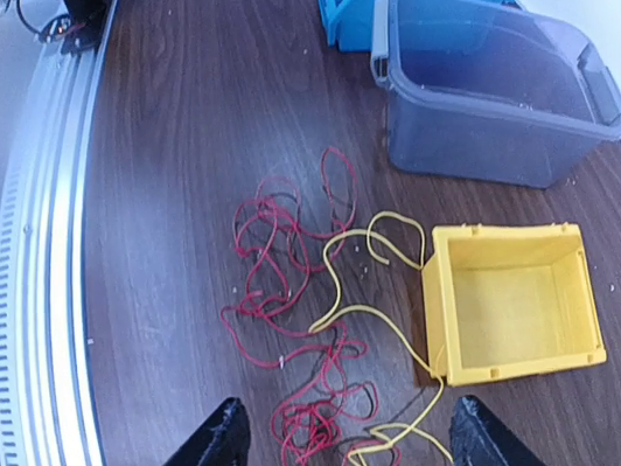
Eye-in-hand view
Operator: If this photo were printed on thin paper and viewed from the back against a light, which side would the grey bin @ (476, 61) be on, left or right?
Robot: left
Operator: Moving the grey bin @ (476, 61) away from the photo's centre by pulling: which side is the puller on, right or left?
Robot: right
